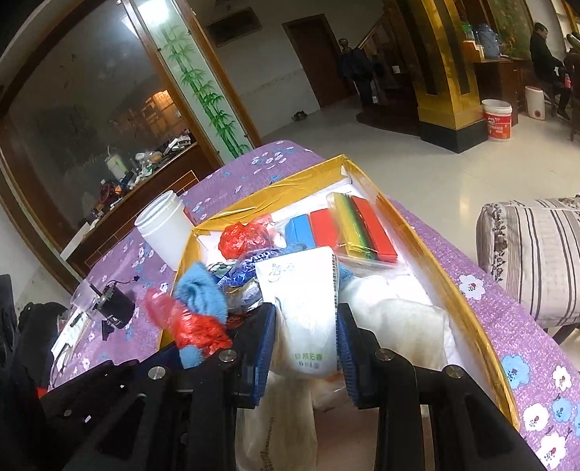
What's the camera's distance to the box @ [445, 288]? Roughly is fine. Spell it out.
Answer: Twelve centimetres
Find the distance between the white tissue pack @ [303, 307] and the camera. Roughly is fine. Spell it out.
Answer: Eleven centimetres
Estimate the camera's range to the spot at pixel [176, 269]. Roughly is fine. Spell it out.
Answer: Thirty-five centimetres
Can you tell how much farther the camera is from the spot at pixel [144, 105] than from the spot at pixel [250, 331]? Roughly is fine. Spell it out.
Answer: Ninety-four centimetres
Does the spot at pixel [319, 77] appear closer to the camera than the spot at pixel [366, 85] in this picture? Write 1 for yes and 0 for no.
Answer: 0
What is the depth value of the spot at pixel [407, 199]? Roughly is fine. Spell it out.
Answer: One hundred forty-one centimetres
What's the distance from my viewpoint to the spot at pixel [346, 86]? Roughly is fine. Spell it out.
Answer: Four hundred sixteen centimetres
